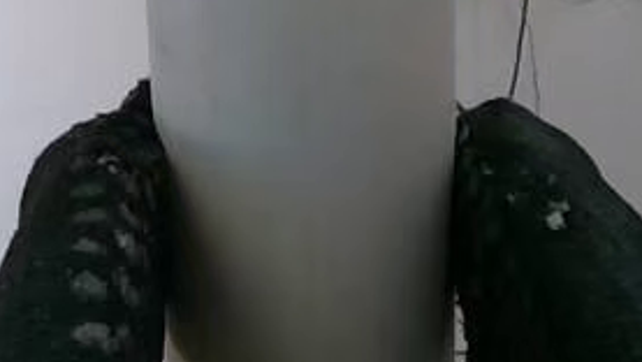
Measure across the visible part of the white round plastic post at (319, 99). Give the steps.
Real span ≈ 2.7 cm
Edges: (156, 99), (450, 99)
Span in pixels = 450 - 156 = 294 px
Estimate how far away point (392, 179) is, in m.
0.08
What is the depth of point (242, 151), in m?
0.08
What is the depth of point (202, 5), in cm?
8.1
